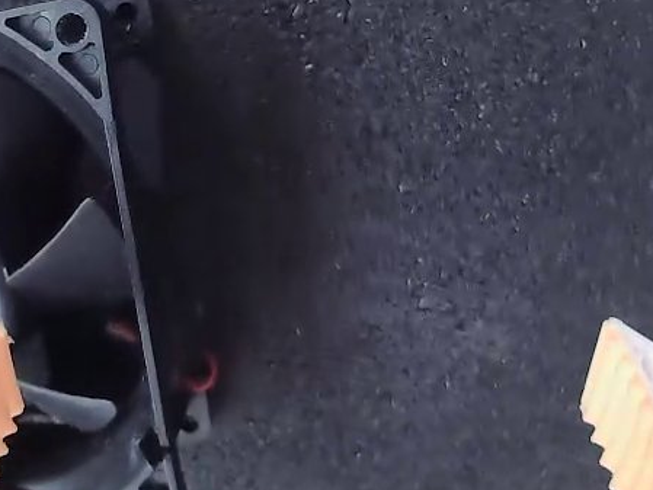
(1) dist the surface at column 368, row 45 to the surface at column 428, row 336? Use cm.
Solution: 5.7 centimeters
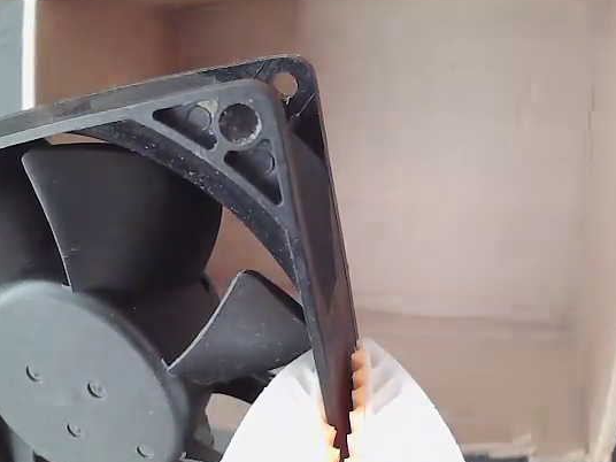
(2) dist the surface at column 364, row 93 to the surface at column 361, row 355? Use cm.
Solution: 12.4 centimeters
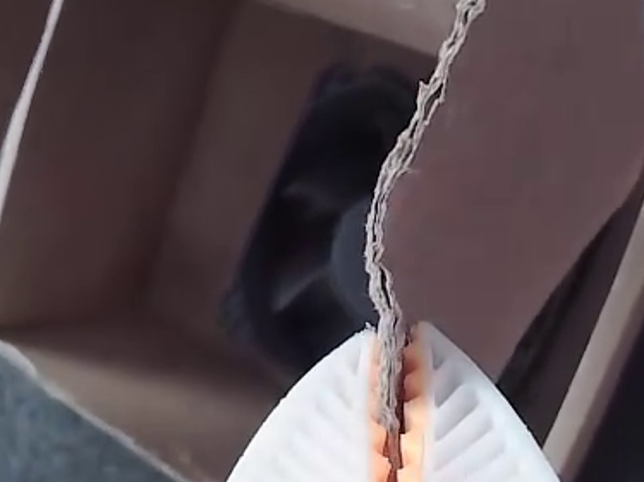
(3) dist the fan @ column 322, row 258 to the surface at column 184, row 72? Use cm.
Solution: 8.3 centimeters
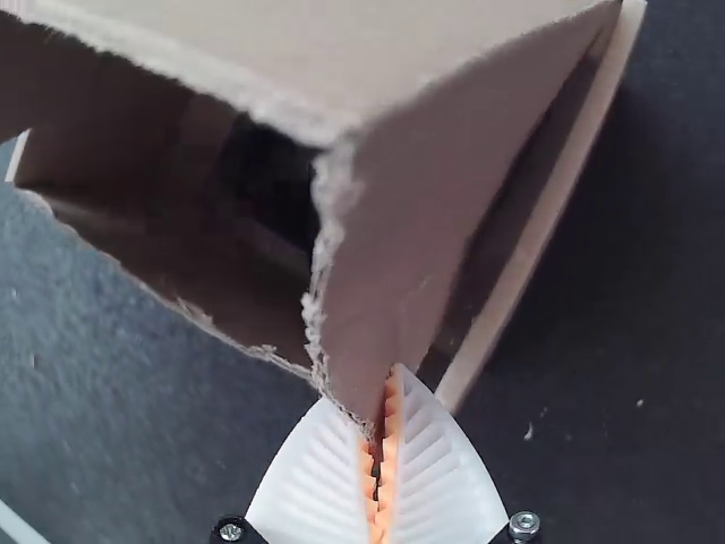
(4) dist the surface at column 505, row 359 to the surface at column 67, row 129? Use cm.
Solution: 18.5 centimeters
